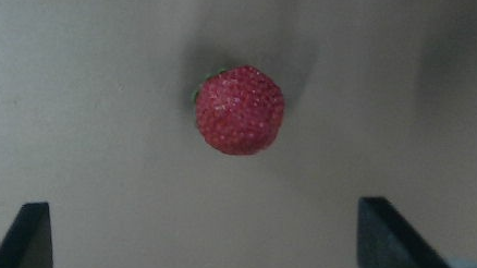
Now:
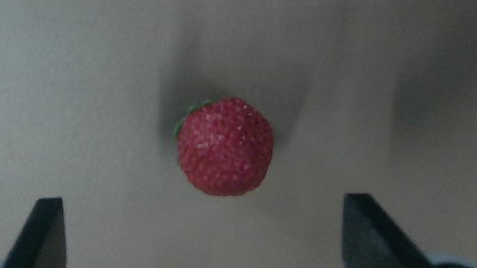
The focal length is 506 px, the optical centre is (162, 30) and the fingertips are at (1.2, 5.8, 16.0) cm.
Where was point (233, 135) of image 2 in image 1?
[248, 98]
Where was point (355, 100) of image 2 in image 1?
[359, 69]
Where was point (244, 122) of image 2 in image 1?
[258, 86]
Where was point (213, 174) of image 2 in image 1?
[231, 133]
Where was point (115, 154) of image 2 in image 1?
[136, 119]
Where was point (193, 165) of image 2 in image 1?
[211, 125]
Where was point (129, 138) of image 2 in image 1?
[148, 105]
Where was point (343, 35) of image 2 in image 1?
[349, 8]
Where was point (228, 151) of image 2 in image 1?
[244, 112]
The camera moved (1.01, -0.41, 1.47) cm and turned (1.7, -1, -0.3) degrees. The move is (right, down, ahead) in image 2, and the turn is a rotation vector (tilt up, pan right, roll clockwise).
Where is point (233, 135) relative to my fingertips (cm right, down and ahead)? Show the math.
Match in image 1: (248, 98)
Lens distortion: small
Without the rotation = (248, 98) rotated by (-1.7, 1, 0.3) degrees = (257, 114)
Shift in x = 257 - 233 = 24 px
Pixels from centre = 257 - 162 = 95 px
Depth = (focal length * move right - pixels from centre * move ahead) / shift = (506 * 1.01 - 95 * 1.47) / 24 = (511.06 - 139.65) / 24 = 371.41 / 24 = 15.5 cm
Right of the camera = (x - centre x) * depth / focal length = (233 - 162) * 15.5 / 506 = 2.2 cm
Down from the camera = (y - centre y) * depth / focal length = (135 - 30) * 15.5 / 506 = 3.2 cm
Offset = (right, down, depth) - fingertips = (2.2, 3.2, 15.5) - (1.2, 5.8, 16.0) = (1.0, -2.6, -0.5) cm
Between the fingers? no
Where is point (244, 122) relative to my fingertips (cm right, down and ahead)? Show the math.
Match in image 1: (258, 86)
Lens distortion: small
Without the rotation = (258, 86) rotated by (-1.7, 1, 0.3) degrees = (267, 102)
Shift in x = 267 - 244 = 23 px
Pixels from centre = 267 - 162 = 105 px
Depth = (focal length * move right - pixels from centre * move ahead) / shift = (506 * 1.01 - 105 * 1.47) / 23 = (511.06 - 154.35) / 23 = 356.71 / 23 = 15.5 cm
Right of the camera = (x - centre x) * depth / focal length = (244 - 162) * 15.5 / 506 = 2.5 cm
Down from the camera = (y - centre y) * depth / focal length = (122 - 30) * 15.5 / 506 = 2.8 cm
Offset = (right, down, depth) - fingertips = (2.5, 2.8, 15.5) - (1.2, 5.8, 16.0) = (1.3, -3.0, -0.5) cm
Between the fingers? no
